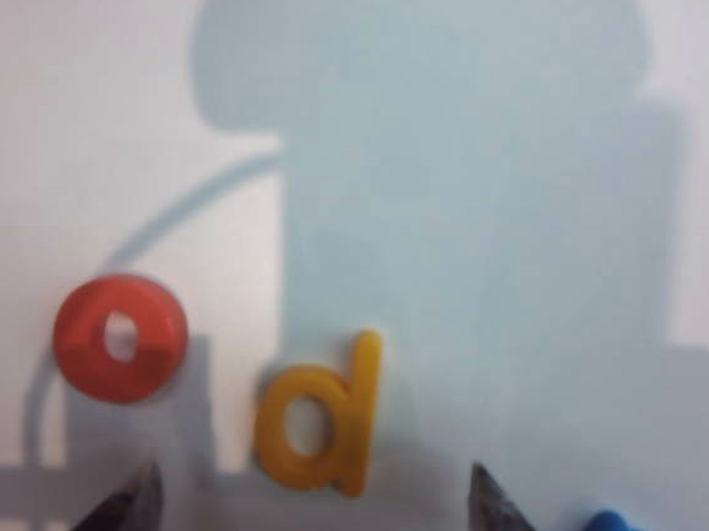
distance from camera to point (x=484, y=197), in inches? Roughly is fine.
4 inches.
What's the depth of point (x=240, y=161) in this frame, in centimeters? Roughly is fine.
11 centimeters.
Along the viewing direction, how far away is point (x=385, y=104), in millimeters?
109 millimeters.
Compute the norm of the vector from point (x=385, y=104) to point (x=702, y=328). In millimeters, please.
76 millimeters.
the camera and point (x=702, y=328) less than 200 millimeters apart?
Yes.
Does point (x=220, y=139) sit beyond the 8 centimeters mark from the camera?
Yes.
